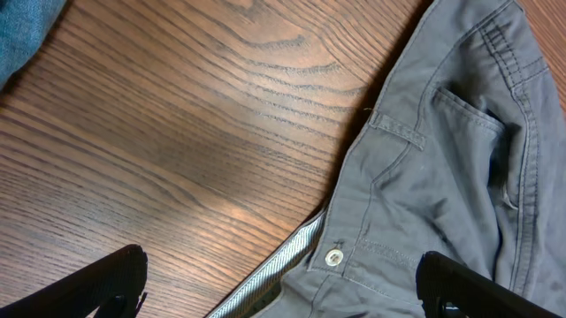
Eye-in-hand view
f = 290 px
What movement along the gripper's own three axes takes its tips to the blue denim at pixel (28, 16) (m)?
0.116 m to the left, 0.074 m up, 0.075 m forward
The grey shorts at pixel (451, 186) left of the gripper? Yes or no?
no
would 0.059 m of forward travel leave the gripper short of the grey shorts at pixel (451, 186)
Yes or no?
yes
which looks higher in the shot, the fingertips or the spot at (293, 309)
the fingertips
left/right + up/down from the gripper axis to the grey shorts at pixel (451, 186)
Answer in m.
0.147 m to the right, 0.059 m down
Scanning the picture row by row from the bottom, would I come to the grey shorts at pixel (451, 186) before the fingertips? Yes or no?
no
